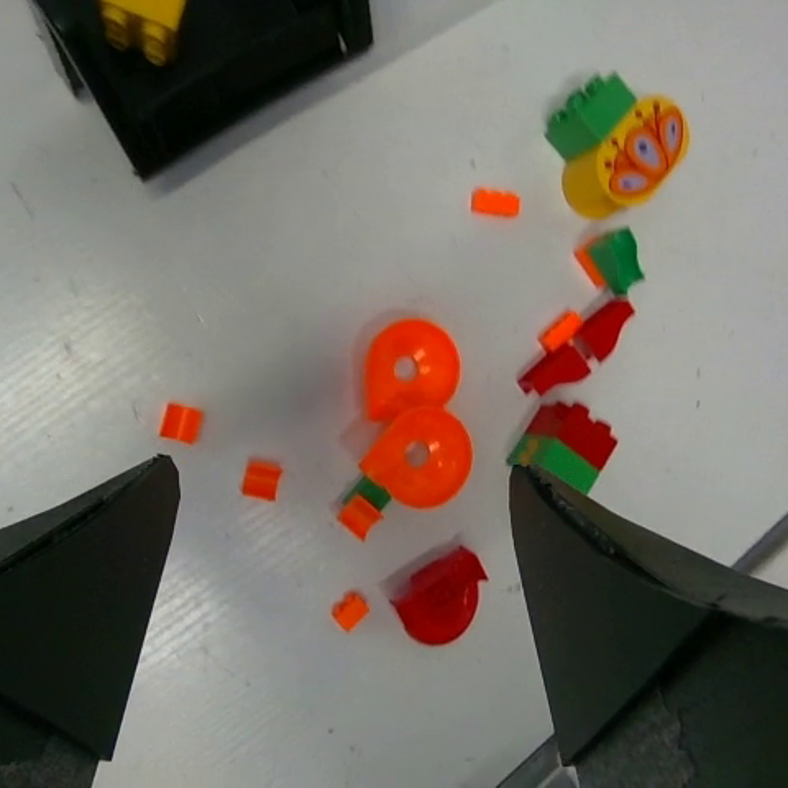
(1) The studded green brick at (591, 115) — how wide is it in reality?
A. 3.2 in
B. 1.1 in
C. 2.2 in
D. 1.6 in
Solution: B
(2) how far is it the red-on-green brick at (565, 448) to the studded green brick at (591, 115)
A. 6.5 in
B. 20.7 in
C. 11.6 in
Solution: A
